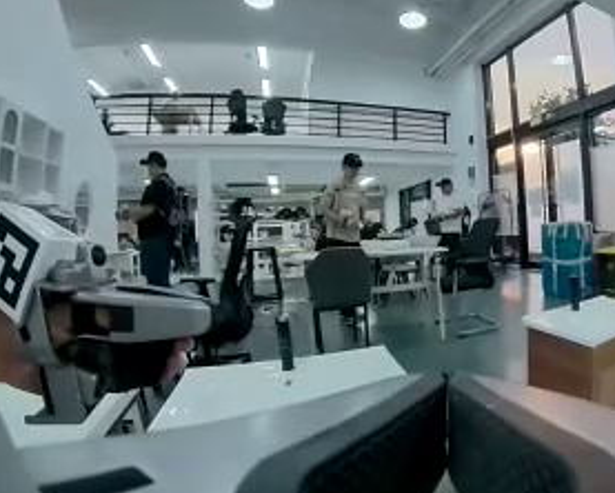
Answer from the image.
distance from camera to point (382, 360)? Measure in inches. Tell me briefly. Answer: Along the camera's viewing axis, point (382, 360) is 45.4 inches out.
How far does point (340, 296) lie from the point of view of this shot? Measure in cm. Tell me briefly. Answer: Point (340, 296) appears at a camera distance of 234.7 centimetres.
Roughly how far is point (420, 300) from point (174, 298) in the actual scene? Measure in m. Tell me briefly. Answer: The real-world distance between point (420, 300) and point (174, 298) is approximately 3.956 metres.
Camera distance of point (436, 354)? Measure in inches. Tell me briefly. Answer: The estimated depth of point (436, 354) from the camera is 90.6 inches.
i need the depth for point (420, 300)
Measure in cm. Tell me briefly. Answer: Point (420, 300) is at a depth of 391.3 centimetres.
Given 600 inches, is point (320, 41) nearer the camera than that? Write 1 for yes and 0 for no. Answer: 1
